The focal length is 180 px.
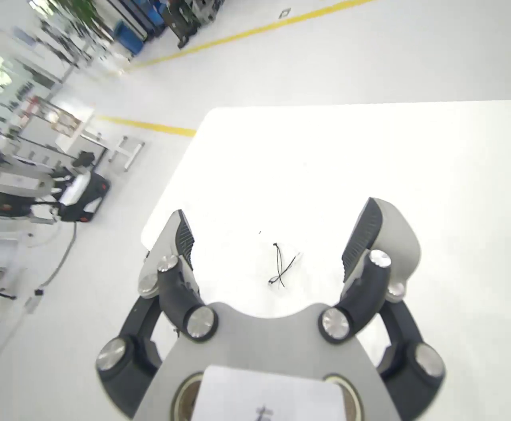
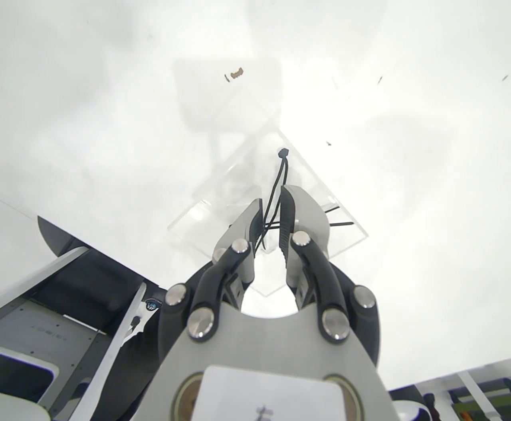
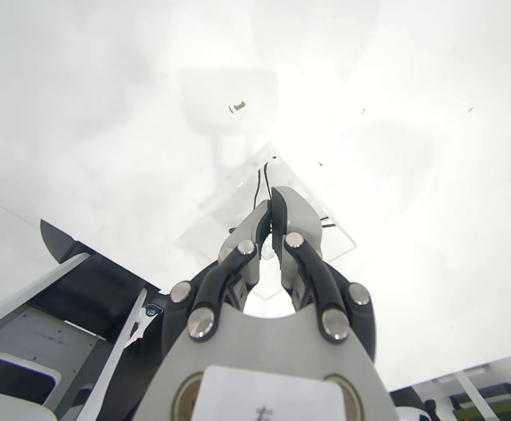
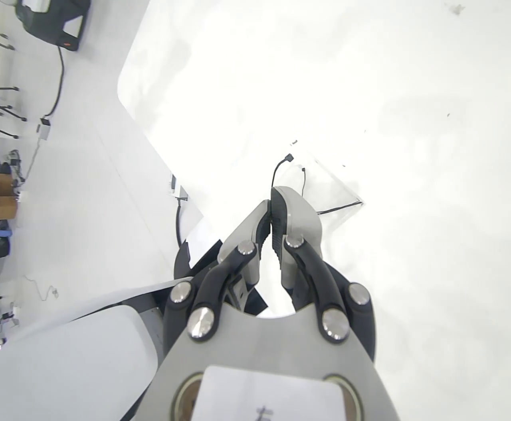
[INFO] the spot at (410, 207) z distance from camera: 20.2 centimetres.
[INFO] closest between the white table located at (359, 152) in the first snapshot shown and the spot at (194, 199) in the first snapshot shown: The white table located at (359, 152) in the first snapshot shown.
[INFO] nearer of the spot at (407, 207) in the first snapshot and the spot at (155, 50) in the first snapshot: The spot at (407, 207) in the first snapshot.
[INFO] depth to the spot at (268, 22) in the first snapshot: 211.6 centimetres.
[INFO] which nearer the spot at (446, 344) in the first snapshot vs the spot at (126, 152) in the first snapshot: The spot at (446, 344) in the first snapshot.
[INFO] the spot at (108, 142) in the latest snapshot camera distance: 170.2 centimetres.
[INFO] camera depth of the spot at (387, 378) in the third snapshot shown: 30.4 centimetres.
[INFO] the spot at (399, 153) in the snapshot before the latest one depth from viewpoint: 14.2 centimetres.
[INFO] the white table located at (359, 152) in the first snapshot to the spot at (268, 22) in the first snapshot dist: 264.0 centimetres.
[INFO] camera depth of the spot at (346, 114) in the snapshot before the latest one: 13.0 centimetres.
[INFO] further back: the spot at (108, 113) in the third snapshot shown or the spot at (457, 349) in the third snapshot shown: The spot at (457, 349) in the third snapshot shown.
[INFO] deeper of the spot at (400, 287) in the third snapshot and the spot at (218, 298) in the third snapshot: The spot at (400, 287) in the third snapshot.
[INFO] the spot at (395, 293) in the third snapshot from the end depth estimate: 20.2 centimetres.
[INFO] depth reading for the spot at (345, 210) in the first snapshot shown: 36.6 centimetres.
